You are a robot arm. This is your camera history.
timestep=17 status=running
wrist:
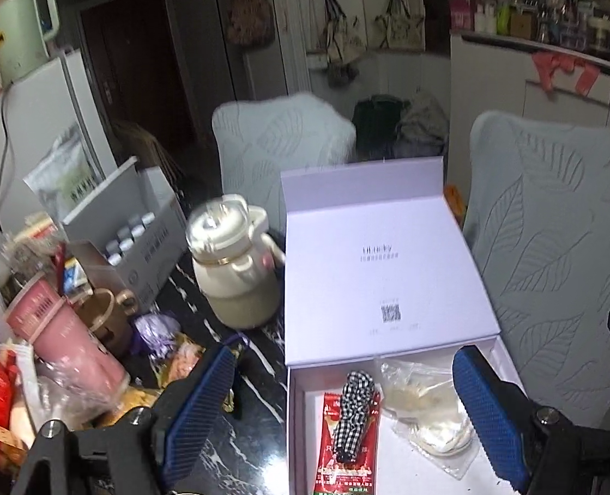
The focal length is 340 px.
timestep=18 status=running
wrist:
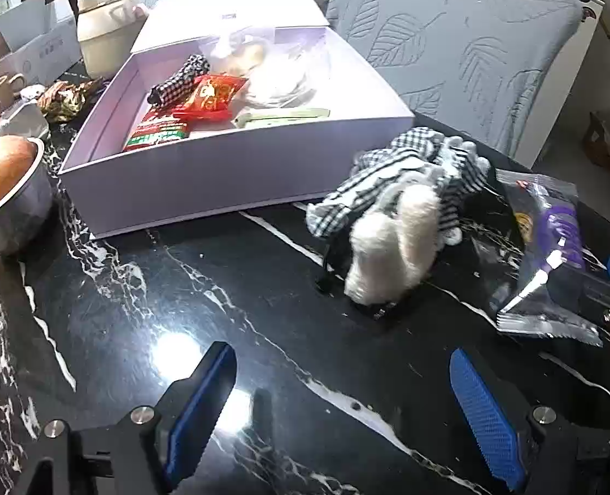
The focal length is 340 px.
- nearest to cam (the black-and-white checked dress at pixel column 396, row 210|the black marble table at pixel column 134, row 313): the black-and-white checked dress
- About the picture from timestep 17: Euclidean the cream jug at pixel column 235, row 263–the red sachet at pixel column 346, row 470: 244 mm
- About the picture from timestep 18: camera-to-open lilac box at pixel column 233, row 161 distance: 183 mm
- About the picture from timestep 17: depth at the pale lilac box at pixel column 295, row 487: 236 mm
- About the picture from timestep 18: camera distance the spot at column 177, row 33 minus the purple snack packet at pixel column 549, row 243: 152 mm
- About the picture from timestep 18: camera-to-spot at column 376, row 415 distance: 135 mm
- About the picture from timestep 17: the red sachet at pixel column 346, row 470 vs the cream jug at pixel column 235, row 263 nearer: the red sachet
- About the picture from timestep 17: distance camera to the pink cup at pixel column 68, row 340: 304 mm
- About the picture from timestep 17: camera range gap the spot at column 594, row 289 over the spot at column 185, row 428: 287 mm
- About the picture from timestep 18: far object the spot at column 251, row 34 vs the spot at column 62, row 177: the spot at column 251, row 34
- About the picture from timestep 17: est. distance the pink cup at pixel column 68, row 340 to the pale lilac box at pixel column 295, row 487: 290 mm
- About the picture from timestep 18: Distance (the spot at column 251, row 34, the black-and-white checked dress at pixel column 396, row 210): 258 mm
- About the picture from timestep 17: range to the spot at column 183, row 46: 2922 mm
